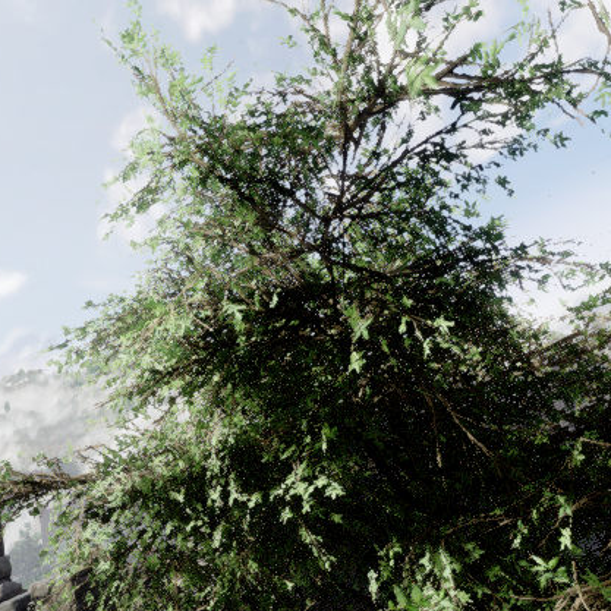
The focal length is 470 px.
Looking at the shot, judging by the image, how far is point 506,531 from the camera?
3.71 metres

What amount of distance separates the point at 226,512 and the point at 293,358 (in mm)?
1825

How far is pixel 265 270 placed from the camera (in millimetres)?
2783

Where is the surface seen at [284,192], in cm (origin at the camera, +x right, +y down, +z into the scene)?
(-11, -62, 249)

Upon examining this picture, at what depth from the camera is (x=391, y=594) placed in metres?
5.90

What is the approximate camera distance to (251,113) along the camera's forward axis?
2.20 meters

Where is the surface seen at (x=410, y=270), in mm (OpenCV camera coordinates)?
(715, -257, 3149)

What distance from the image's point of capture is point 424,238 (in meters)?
2.91

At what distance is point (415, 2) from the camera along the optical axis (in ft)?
3.65

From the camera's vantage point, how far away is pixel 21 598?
10.9 metres

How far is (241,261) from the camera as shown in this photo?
2596mm

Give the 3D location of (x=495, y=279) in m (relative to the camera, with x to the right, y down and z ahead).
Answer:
(1.19, -0.18, 2.91)

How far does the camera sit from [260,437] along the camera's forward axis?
167 inches
